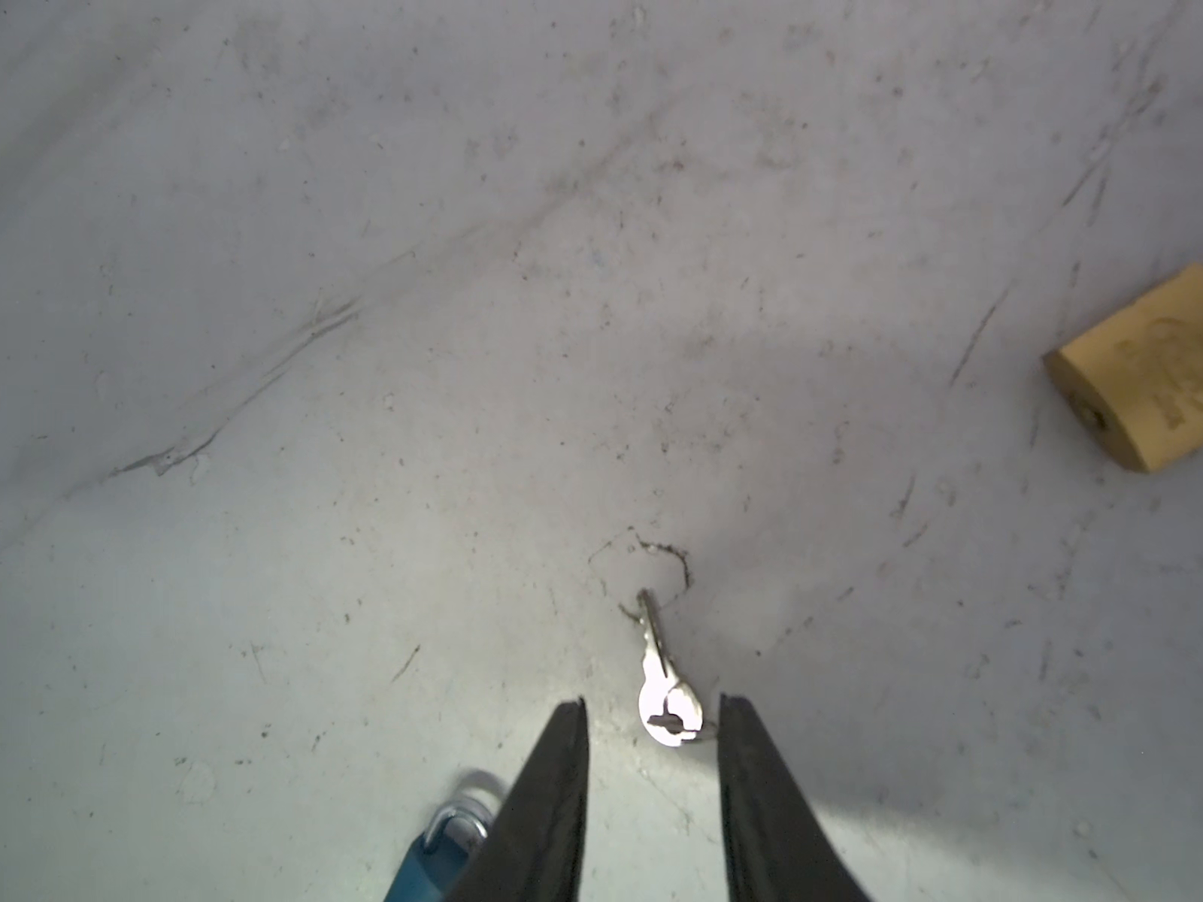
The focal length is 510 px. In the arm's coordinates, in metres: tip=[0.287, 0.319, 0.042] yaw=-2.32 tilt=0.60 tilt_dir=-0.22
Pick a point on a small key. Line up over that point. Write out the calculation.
Small key: pixel (668, 706)
Where the gripper would land: (675, 673)
Error right in the image ~ -0.002 m
Error up in the image ~ -0.007 m
Image right, in the arm's axes = (cos(yaw), sin(yaw)) = (cos(-2.32), sin(-2.32)) = (-0.681, -0.732)
Image up, in the arm's axes = (-sin(yaw), cos(yaw)) = (0.732, -0.681)
Move = error right * image right + error up * image up = -0.002 * (-0.681, -0.732) + (-0.007) * (0.732, -0.681) = (-0.004, 0.006) m
Target = tip + move = (0.287, 0.319) + (-0.004, 0.006) = (0.283, 0.325) m
Length of the move = sqrt((-0.004)**2 + 0.006**2) = 0.007 m
Lined up to begin with (within 0.02 m)? 0.007 < 0.02, so yes
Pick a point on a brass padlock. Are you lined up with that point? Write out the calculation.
Brass padlock: pixel (1180, 364)
Where the gripper would land: (675, 673)
Error right in the image ~ 0.089 m
Error up in the image ~ 0.061 m
Image right, in the arm's axes = (cos(yaw), sin(yaw)) = (cos(-2.32), sin(-2.32)) = (-0.681, -0.732)
Image up, in the arm's axes = (-sin(yaw), cos(yaw)) = (0.732, -0.681)
Move = error right * image right + error up * image up = 0.089 * (-0.681, -0.732) + 0.061 * (0.732, -0.681) = (-0.016, -0.107) m
Target = tip + move = (0.287, 0.319) + (-0.016, -0.107) = (0.271, 0.212) m
Length of the move = sqrt((-0.016)**2 + (-0.107)**2) = 0.108 m
Lined up (within 0.02 m)? 0.108 >= 0.02, so no
